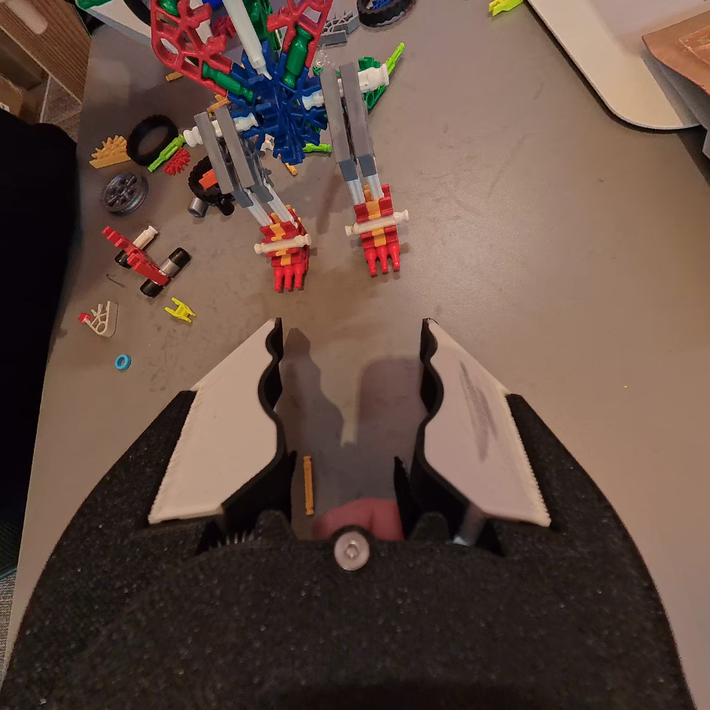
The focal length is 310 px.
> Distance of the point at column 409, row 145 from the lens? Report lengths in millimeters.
186 millimeters
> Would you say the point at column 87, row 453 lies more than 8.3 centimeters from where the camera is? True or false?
True
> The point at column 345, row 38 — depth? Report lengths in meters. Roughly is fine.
0.22 meters
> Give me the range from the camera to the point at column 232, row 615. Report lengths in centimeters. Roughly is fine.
4 centimeters
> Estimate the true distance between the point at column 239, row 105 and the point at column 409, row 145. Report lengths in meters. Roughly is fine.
0.11 meters
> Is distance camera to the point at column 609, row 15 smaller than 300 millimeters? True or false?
True
